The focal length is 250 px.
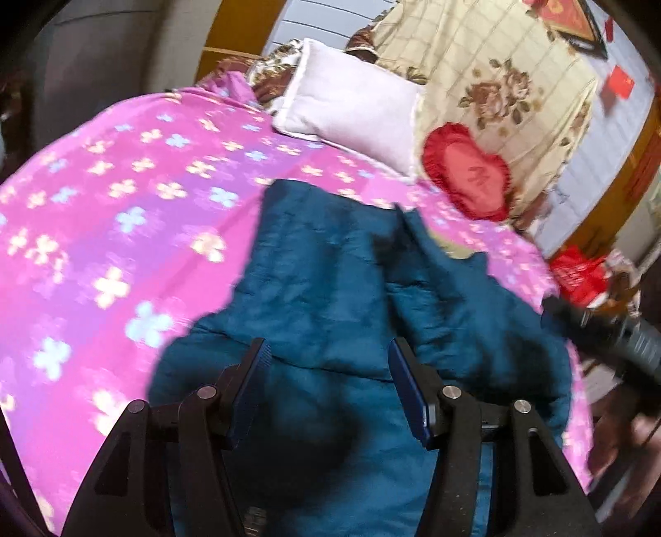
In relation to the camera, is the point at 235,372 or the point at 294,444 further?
the point at 294,444

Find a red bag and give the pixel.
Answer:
(578, 273)

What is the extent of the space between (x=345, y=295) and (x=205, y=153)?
326 mm

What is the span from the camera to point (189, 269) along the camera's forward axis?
0.207 metres

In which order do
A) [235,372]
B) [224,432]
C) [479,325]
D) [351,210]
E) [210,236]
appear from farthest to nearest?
[351,210] → [210,236] → [479,325] → [235,372] → [224,432]

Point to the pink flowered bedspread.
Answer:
(116,207)

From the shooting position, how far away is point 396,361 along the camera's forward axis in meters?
0.102

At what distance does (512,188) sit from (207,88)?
46.05 inches

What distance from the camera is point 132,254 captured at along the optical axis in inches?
7.39

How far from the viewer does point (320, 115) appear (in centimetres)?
52.0

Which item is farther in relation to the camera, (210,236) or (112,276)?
(210,236)

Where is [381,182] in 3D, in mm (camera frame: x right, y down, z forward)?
(112, -211, 532)

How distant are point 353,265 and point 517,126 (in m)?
0.991

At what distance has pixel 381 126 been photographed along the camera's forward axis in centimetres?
57.5

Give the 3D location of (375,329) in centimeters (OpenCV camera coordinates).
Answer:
(3.6, 4.3, 20.2)

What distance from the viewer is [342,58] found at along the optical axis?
1.737ft

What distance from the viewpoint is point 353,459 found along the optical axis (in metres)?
0.139

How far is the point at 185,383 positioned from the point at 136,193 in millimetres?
247

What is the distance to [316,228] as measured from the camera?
0.756 feet
